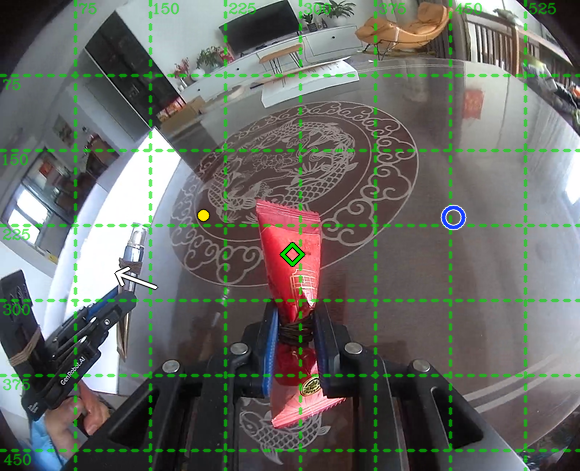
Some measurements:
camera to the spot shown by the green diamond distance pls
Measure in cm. That's 12.2 centimetres.
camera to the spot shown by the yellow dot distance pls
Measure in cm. About 28.4 centimetres.
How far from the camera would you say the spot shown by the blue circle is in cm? Looks like 16.0 centimetres.
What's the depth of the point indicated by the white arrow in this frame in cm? Roughly 26.3 centimetres from the viewpoint.
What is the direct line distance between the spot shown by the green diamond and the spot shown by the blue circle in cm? I get 15.1 centimetres.
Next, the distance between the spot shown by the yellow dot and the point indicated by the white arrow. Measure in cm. That's roughly 17.0 centimetres.
